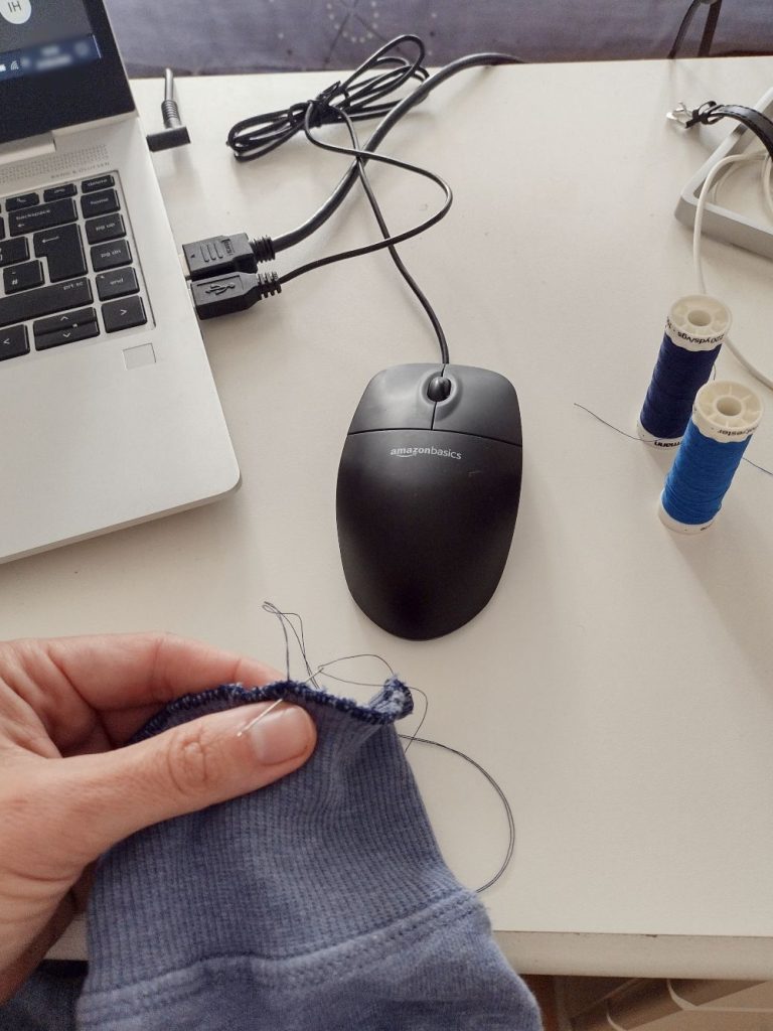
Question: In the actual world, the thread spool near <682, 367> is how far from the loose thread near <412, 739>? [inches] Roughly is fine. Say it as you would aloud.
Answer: Six inches.

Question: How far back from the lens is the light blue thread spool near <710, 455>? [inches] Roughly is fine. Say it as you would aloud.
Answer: Fourteen inches.

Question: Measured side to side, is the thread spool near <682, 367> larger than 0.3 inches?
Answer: Yes.

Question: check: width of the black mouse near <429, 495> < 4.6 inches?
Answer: Yes.

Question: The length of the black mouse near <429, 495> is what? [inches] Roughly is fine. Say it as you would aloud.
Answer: Four inches.

